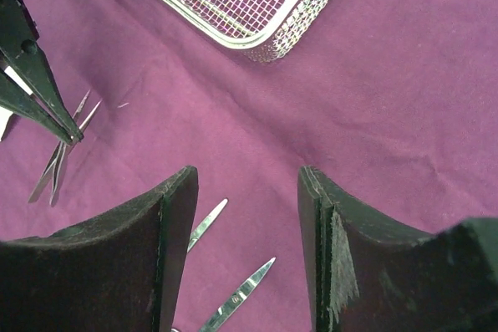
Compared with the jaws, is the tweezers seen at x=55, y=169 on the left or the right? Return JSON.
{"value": "left"}
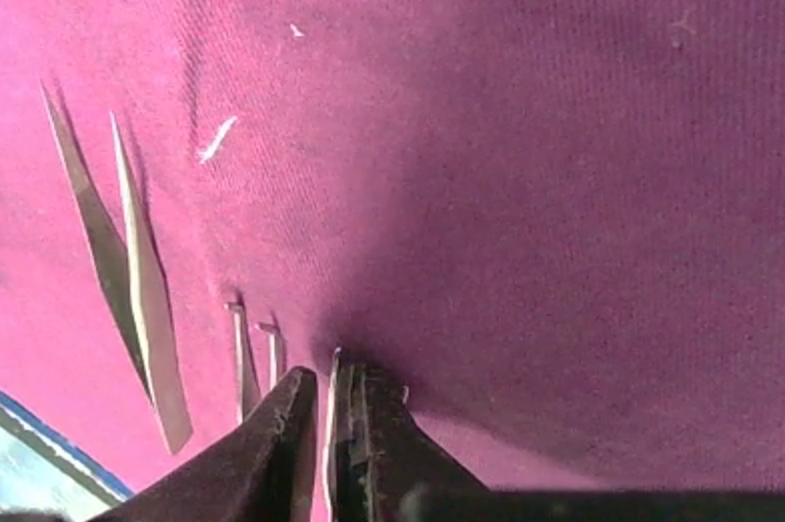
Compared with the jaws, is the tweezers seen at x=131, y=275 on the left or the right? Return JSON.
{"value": "left"}
